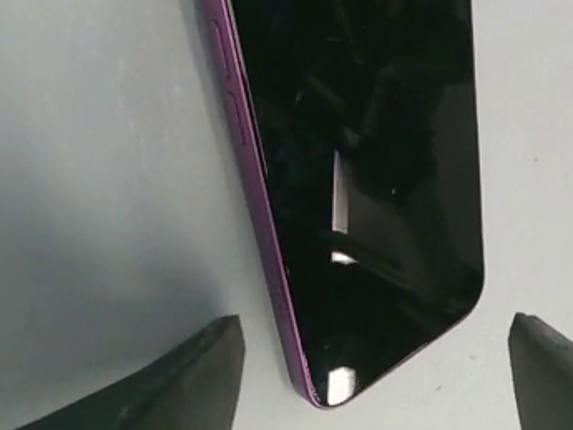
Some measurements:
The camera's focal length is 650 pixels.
how far the surface at (158,146) from the phone near (341,87)
Roughly is fine. Spell it out.
=> Four centimetres.
Work out how far the surface at (195,123) is from the camera's viewpoint. Roughly is fine. Spell it out.
=> Fourteen centimetres.
How far into the scene is the surface at (25,278), counting from the camera? Roughly is fine. Spell it out.
=> Twelve centimetres.
Calculate the distance from the pale table near (25,87) to the surface at (296,269). Roughly is fine. Spell it out.
=> Seven centimetres.
Depth reading at the pale table near (25,87)? Roughly is fine. Spell it out.
=> Twelve centimetres.
Is the surface at (158,146) nearer to the point the photo was taken from than the surface at (454,302)?
=> Yep.
How far away does the phone near (341,87) sit from the point where this was shot? Roughly is fine. Spell it out.
=> Fifteen centimetres.
Tell me how far into the scene the surface at (367,216) sits, measured from the camera. Roughly is fine. Spell it out.
=> Sixteen centimetres.
